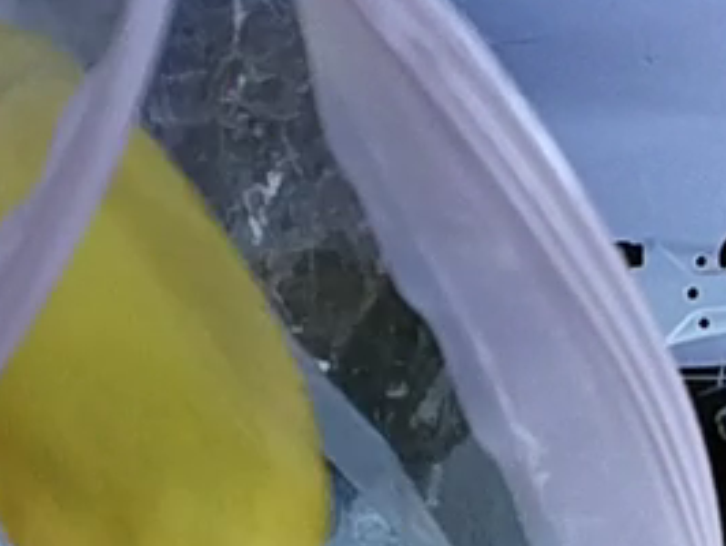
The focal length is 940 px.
Q: The surface at column 702, row 233 nearer to the lens than the surface at column 563, row 386?
[1] No [2] Yes
A: 1
Q: What is the distance between the camera and the surface at column 615, row 203?
[1] 39.7 centimetres [2] 78.3 centimetres
A: 2
Q: Relative to the camera, is the surface at column 555, row 64 nearer than the surface at column 645, row 487?
[1] No [2] Yes
A: 1
